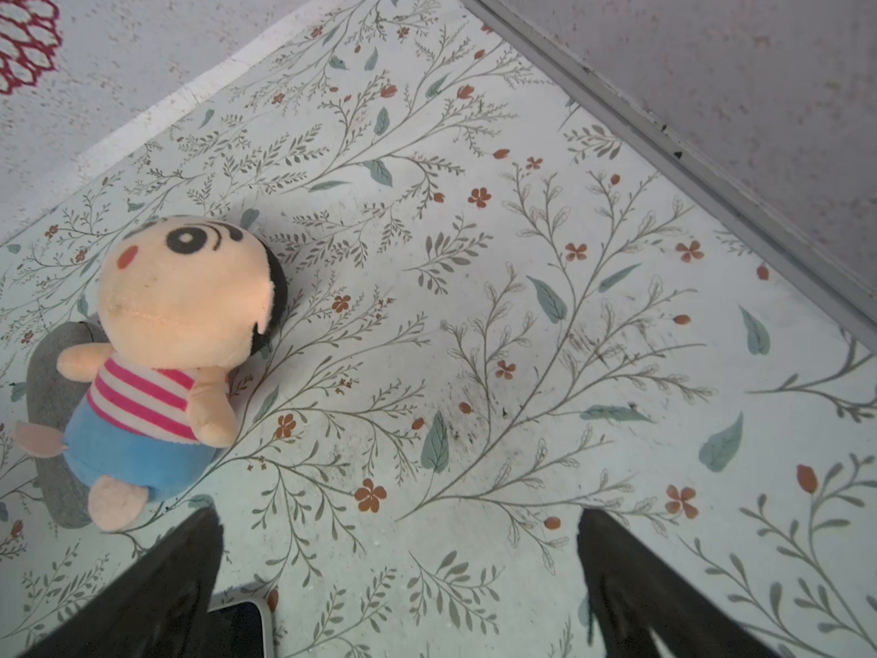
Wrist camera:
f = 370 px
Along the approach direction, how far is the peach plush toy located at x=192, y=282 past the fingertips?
about 14 cm

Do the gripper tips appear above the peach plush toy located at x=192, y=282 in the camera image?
no

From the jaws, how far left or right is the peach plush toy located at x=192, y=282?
13 cm left

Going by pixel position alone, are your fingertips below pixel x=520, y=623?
no

